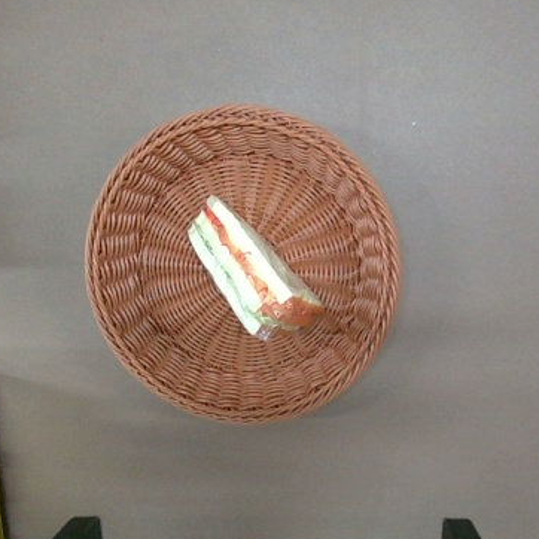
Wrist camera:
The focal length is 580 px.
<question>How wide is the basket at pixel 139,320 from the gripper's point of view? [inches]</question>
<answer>About 11.4 inches.</answer>
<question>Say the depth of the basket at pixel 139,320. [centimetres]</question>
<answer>About 57.7 centimetres.</answer>
